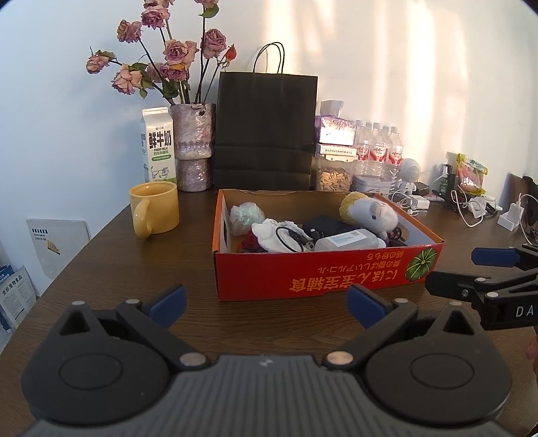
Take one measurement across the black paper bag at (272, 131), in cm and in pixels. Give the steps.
True size ≈ 25.8 cm
Endpoints: (214, 129), (315, 134)
Apparent size = √((315 − 214)² + (134 − 129)²) = 101 px
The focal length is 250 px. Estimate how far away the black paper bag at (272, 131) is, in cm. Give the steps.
Depth = focal length × true size / apparent size = 250 × 25.8 / 101 = 63.9 cm
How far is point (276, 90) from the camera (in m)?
0.573
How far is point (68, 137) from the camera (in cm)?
66.7
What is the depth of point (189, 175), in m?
0.655
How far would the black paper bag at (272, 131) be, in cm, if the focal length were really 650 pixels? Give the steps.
Depth = focal length × true size / apparent size = 650 × 25.8 / 101 = 166.0 cm
